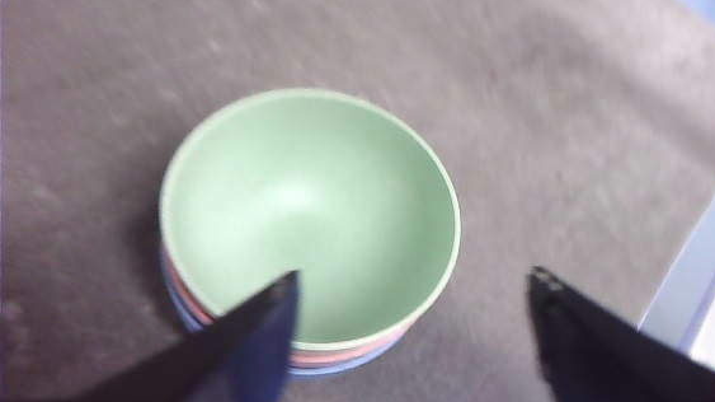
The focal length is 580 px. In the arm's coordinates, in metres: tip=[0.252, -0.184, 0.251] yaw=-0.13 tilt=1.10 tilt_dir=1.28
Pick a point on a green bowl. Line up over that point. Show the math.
Green bowl: at (311, 182)
Spot straight below the gripper: below the image
Offset right in the image ~ -0.012 m
Offset up in the image ~ 0.182 m
Image right, in the arm's axes = (cos(yaw), sin(yaw)) = (cos(-0.13), sin(-0.13)) = (0.992, -0.130)
Image up, in the arm's axes = (-sin(yaw), cos(yaw)) = (0.130, 0.992)
Move = offset right * image right + offset up * image up = -0.012 * (0.992, -0.130) + 0.182 * (0.130, 0.992) = (0.012, 0.182) m
Goal = tip + move = (0.252, -0.184) + (0.012, 0.182) = (0.264, -0.002) m
Distance to move = sqrt(0.012**2 + 0.182**2) = 0.182 m
Lined up to begin with (within 0.02 m)? 0.182 >= 0.02, so no
